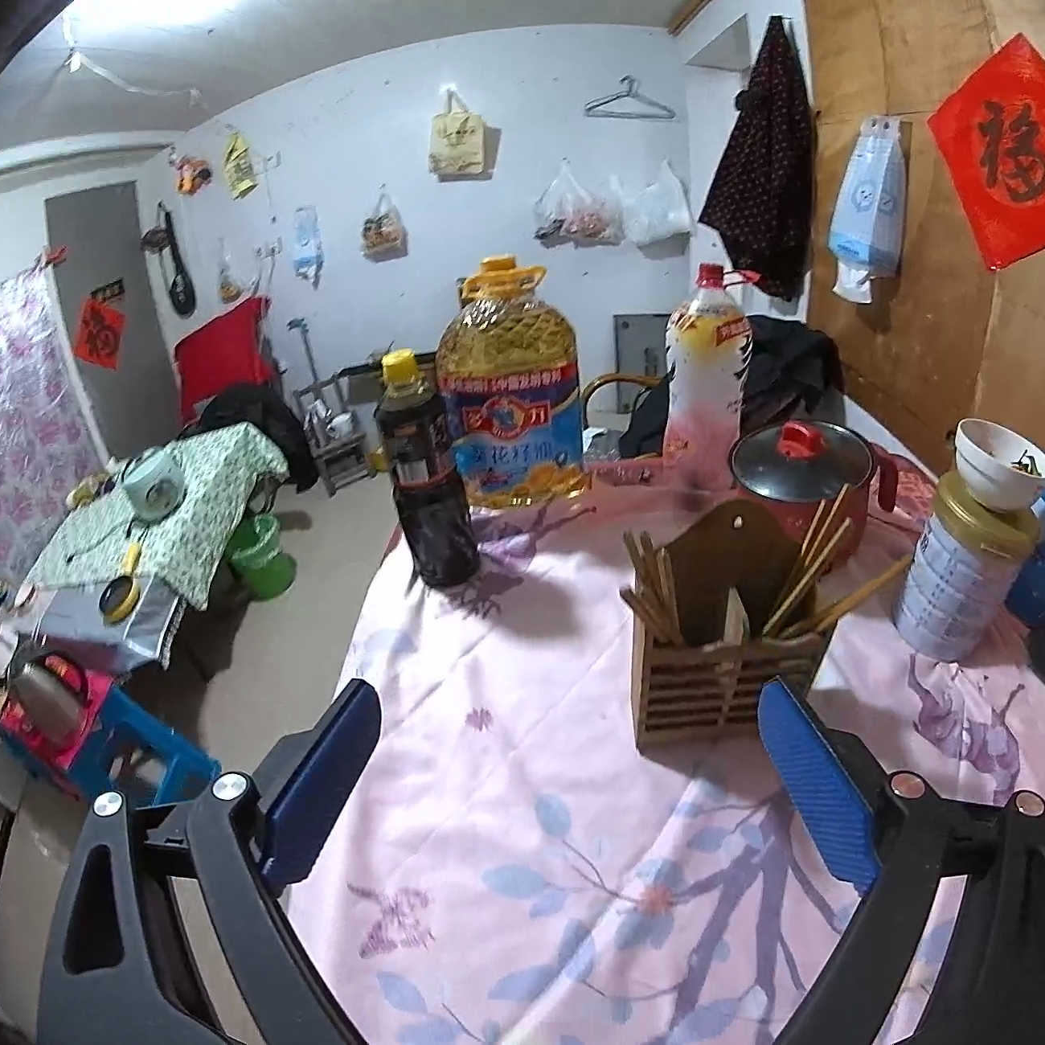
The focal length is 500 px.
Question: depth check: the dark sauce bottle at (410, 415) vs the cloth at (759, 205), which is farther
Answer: It's the cloth.

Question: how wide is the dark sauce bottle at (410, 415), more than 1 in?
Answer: Yes

